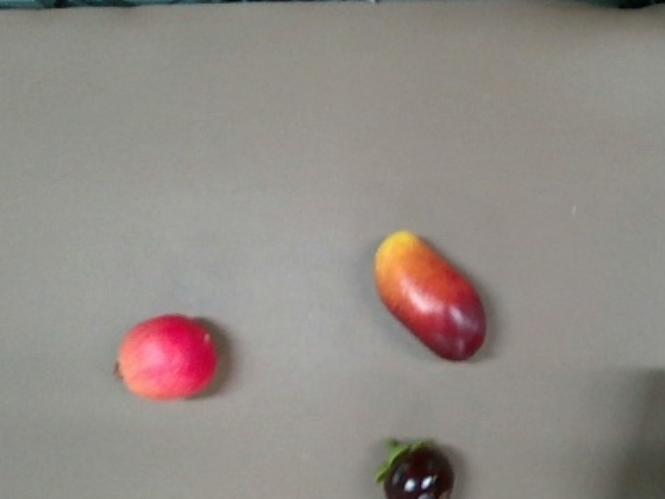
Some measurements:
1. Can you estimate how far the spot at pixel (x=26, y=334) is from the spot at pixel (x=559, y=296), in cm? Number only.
50.8
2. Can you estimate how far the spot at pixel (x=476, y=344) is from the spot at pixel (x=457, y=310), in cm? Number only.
3.4
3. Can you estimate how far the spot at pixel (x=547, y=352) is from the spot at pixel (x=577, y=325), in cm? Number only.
3.5
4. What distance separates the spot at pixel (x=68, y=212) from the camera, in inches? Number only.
26.5
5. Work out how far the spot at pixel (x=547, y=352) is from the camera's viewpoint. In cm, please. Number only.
54.5
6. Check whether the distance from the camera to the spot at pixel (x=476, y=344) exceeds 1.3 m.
No
